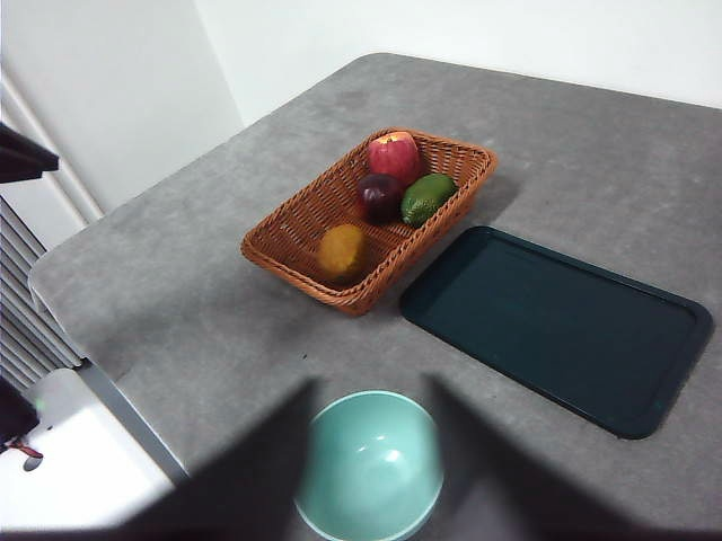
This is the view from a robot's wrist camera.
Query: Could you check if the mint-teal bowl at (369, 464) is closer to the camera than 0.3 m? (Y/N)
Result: N
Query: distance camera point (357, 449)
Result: Approx. 43.5 cm
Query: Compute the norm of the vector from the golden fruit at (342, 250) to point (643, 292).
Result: Approx. 30.7 cm
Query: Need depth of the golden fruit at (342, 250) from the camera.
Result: Approx. 55.2 cm
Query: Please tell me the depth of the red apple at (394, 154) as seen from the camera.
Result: Approx. 64.3 cm
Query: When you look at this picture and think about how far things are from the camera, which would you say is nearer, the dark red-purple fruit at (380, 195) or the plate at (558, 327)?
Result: The plate
